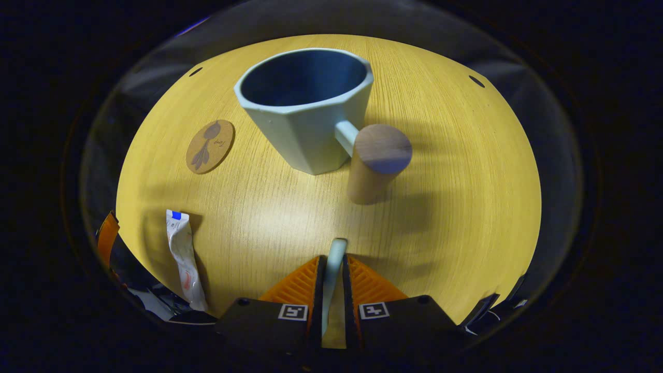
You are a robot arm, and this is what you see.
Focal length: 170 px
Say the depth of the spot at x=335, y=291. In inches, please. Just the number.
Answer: 5
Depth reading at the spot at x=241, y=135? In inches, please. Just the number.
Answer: 7
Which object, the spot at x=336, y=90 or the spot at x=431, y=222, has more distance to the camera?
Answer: spot at x=431, y=222
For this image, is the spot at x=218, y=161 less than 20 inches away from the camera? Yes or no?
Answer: yes
